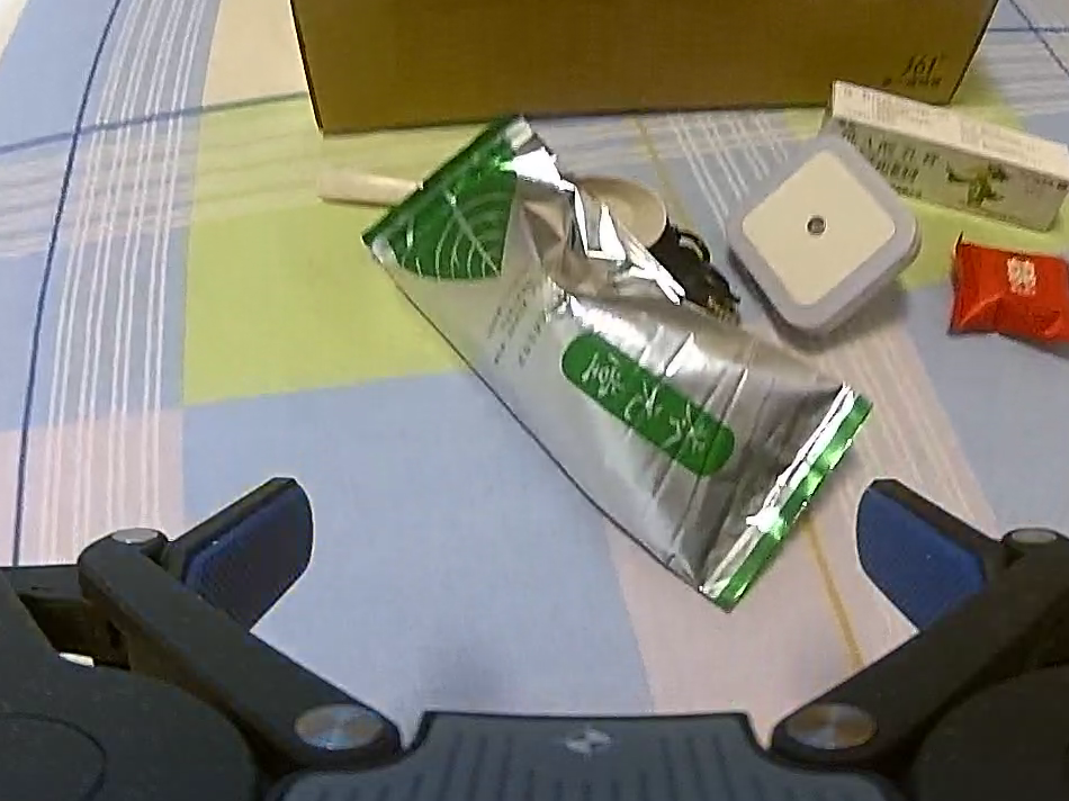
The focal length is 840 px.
Estimate depth: the checked tablecloth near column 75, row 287. A rough figure will do. Write numbers in words.

Thirty-two centimetres.

Estimate depth: the foil pouch. A rough figure will do. Write numbers in words.

Twenty-seven centimetres.

Estimate depth: the open cardboard box. A rough figure will do. Write numbers in words.

Thirty-five centimetres.

How wide is the foil pouch where the fingers would close on it? A rough figure will do. Write numbers in words.

Eight centimetres.

Roughly how far is the open cardboard box near column 649, row 17 from the checked tablecloth in the actual scene? A rough figure will do. Write numbers in words.

Twenty-eight centimetres.

